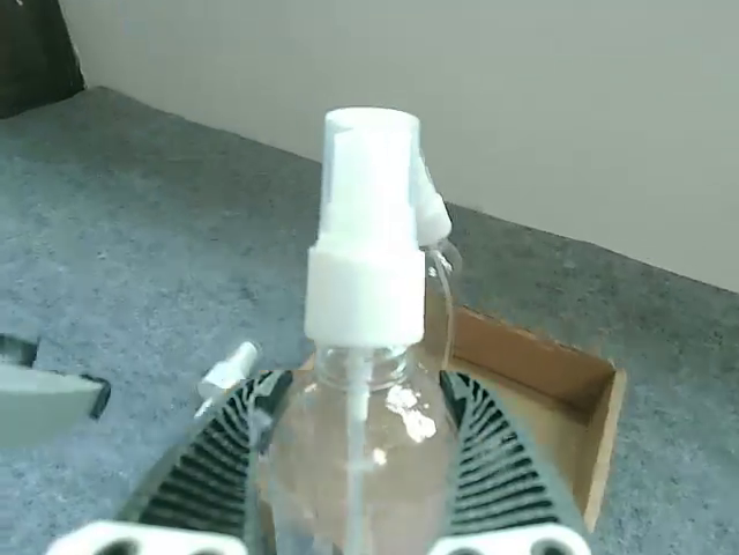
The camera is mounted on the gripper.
the point at (86,230) compared to the point at (402,362), nearer ... point at (402,362)
camera range to the point at (300,27) (inches) ... 17.8
the point at (281,95) distance to camera (inches) ... 19.9
